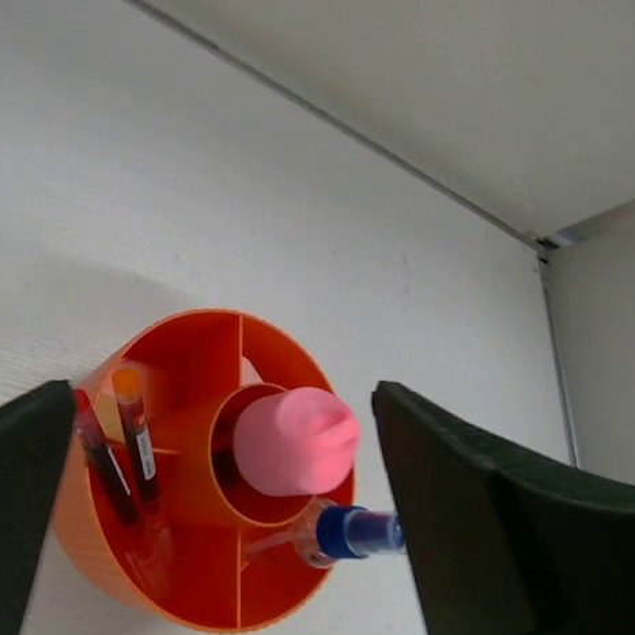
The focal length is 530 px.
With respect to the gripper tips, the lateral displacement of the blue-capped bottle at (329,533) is 4.2 centimeters to the right.
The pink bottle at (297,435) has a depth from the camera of 19.7 centimeters.
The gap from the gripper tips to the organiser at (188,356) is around 15.9 centimeters.
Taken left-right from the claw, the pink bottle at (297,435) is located 2.5 centimeters to the right.
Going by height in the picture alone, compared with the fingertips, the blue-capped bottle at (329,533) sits lower.
